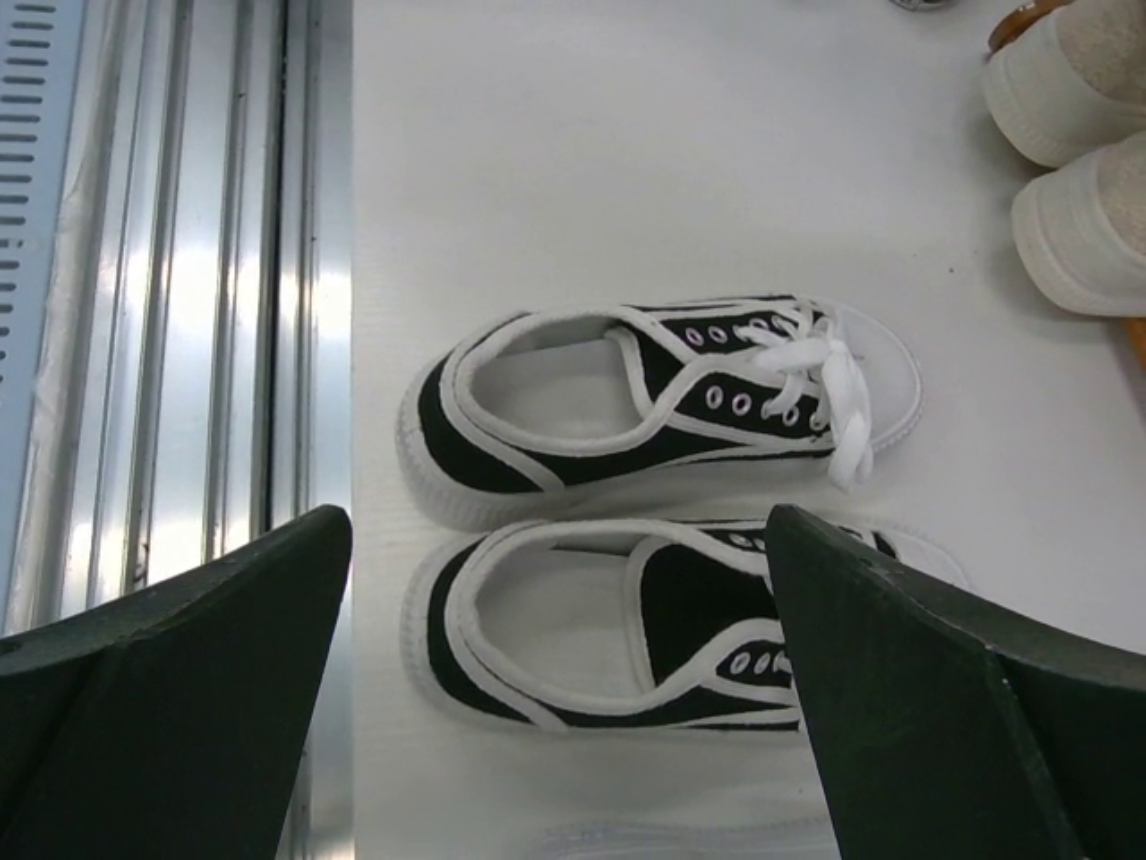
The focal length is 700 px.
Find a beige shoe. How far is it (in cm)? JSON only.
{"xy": [1080, 215], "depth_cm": 34.1}
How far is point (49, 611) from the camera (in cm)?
27.3
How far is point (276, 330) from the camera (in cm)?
32.8
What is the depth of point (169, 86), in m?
0.350
